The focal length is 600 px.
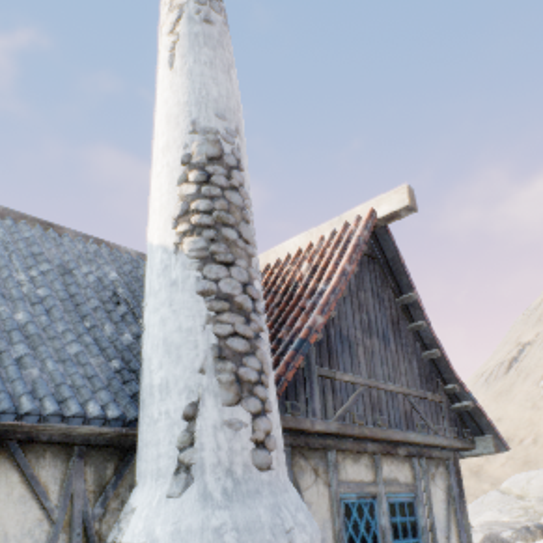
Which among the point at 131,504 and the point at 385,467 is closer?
the point at 131,504

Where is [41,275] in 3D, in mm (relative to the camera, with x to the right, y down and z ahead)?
(-2477, 71, 6410)

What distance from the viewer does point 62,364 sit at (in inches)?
201

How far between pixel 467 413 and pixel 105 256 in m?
5.45

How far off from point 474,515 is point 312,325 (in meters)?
40.4

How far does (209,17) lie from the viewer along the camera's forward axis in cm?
649

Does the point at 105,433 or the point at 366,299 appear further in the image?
the point at 366,299

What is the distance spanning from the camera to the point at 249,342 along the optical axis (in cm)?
493

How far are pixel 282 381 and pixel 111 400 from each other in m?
1.51

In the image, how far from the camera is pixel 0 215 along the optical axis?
7.32 m

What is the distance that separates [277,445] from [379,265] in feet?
12.6

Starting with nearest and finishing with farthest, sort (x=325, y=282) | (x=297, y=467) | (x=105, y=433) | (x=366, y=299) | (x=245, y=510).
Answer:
(x=245, y=510) < (x=105, y=433) < (x=297, y=467) < (x=325, y=282) < (x=366, y=299)

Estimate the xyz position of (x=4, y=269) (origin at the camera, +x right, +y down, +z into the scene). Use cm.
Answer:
(-273, 1, 608)

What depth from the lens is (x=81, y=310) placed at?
20.6ft

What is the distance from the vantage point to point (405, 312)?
8.10 metres

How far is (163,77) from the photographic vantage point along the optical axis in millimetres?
6246

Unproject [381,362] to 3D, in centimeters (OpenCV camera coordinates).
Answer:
(135, 116, 730)

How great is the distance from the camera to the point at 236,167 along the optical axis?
576 cm

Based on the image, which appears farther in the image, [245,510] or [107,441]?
[107,441]

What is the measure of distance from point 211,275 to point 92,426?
1.57 metres

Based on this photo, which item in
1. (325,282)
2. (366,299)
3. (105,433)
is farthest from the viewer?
(366,299)

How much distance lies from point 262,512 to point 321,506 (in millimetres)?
1843

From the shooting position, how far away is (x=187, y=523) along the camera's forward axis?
13.3ft
